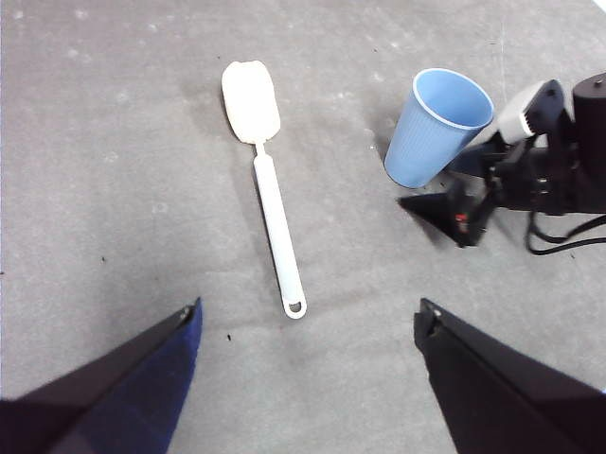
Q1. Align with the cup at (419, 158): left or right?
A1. Right.

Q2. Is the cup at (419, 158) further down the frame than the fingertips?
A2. No.

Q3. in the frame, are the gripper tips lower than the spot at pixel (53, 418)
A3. No.

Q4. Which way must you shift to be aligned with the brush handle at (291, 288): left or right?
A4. Left.

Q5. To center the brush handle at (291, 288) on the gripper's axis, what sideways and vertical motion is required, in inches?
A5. 0.6 inches to the left, 4.3 inches down.

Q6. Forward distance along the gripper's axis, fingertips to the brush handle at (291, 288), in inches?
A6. 8.5 inches.

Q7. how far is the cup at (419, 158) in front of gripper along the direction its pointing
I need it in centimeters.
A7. 32.4 centimeters.

